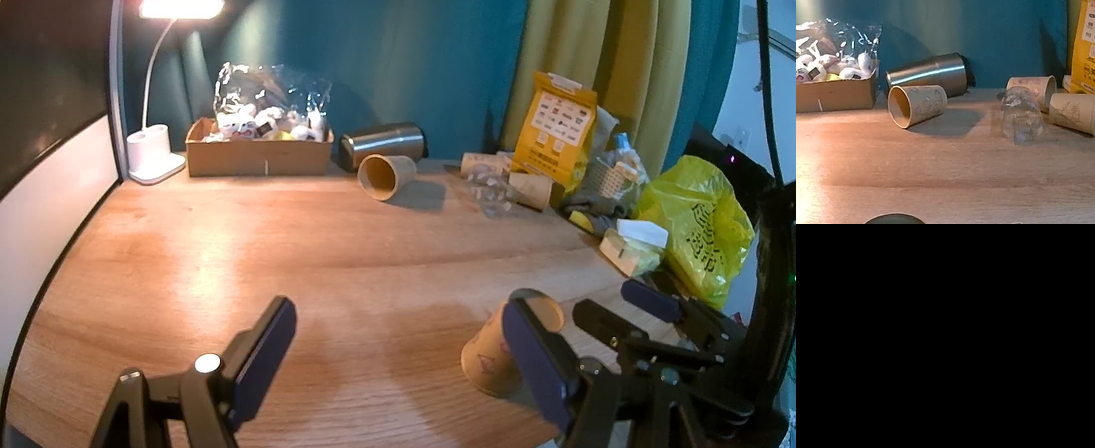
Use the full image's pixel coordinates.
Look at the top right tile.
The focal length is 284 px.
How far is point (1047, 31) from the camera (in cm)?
54.4
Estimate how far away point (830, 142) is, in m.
0.441
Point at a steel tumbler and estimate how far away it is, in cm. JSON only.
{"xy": [927, 75], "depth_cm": 52.1}
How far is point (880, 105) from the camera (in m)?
0.553
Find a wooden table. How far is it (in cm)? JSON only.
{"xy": [971, 173], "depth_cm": 35.4}
